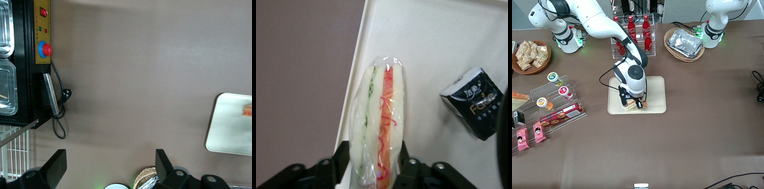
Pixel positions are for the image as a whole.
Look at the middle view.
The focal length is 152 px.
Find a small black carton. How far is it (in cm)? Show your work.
Location: (473, 102)
Edges: (458, 79), (495, 125)
Size in pixels = √((495 - 458)² + (125 - 79)²) = 59 px
Actual size ≈ 6.6 cm
Depth = focal length × actual size / size in pixels = 152 × 6.6 / 59 = 17.0 cm
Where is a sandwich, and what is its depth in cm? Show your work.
Location: (379, 117)
Edges: (350, 124), (403, 125)
Size in pixels = √((403 - 350)² + (125 - 124)²) = 53 px
Actual size ≈ 5.0 cm
Depth = focal length × actual size / size in pixels = 152 × 5.0 / 53 = 14.3 cm
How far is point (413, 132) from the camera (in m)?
0.208
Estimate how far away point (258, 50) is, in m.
0.212
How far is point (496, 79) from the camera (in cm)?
19.5
